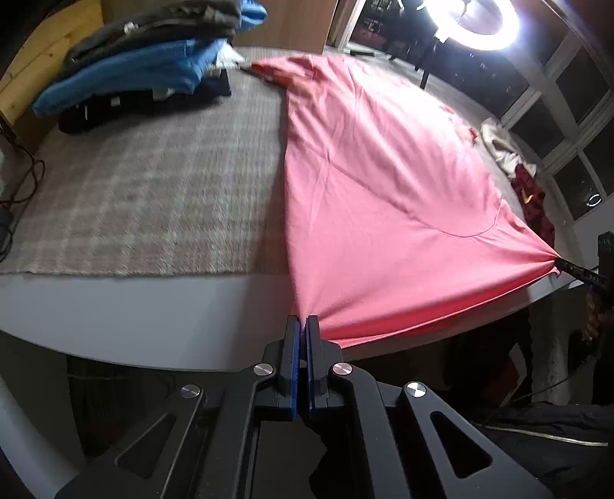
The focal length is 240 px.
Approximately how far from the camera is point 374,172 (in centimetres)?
23.3

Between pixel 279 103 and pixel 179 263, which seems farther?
pixel 279 103

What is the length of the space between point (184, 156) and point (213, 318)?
0.564ft

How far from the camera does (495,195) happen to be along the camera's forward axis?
0.896 ft

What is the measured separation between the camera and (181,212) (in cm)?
19.0

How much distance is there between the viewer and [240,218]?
20.0 cm

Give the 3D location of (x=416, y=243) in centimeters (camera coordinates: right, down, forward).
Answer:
(10.5, -1.3, 20.4)

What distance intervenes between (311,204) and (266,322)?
10.3 centimetres

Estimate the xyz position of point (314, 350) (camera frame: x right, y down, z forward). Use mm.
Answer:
(4, 36, 88)

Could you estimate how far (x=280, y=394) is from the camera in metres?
0.07

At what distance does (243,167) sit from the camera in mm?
223

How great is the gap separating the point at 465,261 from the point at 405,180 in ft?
0.36

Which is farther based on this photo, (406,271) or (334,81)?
(334,81)

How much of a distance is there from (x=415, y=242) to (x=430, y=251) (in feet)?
0.06

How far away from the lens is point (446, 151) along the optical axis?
0.923ft

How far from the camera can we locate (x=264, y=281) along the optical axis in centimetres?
18.3

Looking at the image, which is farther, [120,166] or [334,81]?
[334,81]
